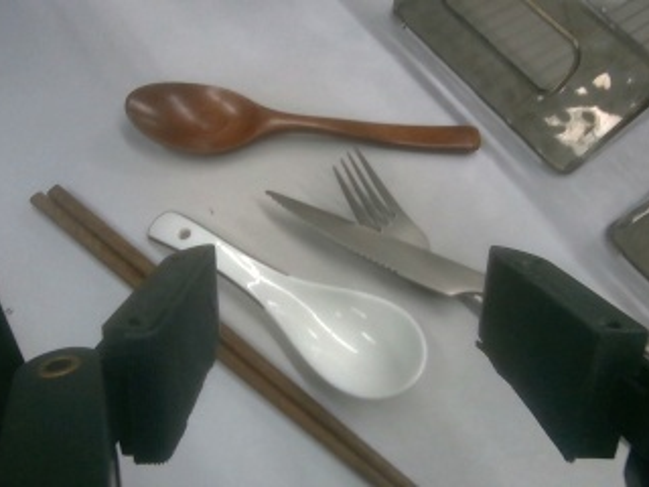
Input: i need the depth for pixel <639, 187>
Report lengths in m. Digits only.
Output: 0.248
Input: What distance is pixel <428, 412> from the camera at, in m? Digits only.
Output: 0.188
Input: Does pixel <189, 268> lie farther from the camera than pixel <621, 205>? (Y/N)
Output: N
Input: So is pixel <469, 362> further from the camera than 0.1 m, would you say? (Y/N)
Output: Y
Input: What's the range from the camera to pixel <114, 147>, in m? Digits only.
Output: 0.220
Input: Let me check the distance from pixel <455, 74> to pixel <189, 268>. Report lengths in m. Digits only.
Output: 0.232
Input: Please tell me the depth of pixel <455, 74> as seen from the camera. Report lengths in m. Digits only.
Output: 0.265
